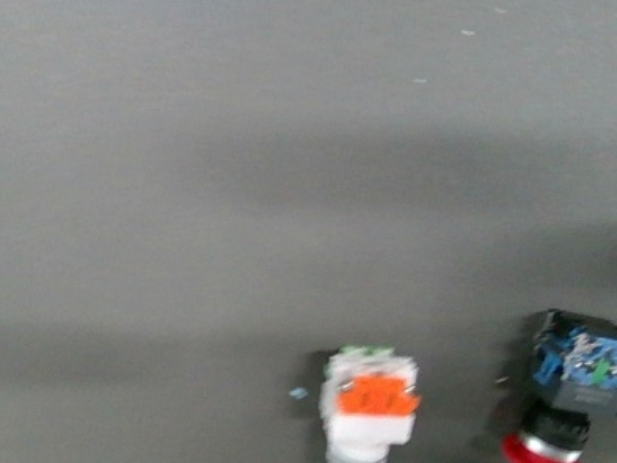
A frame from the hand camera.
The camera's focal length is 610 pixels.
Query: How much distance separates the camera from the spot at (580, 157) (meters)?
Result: About 0.279 m.
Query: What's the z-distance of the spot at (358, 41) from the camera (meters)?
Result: Depth: 0.253 m.
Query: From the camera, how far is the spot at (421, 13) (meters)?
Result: It's 0.253 m away.
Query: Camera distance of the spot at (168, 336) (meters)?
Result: Roughly 0.278 m from the viewpoint.
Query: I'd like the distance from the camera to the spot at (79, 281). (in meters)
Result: Somewhere near 0.265 m.
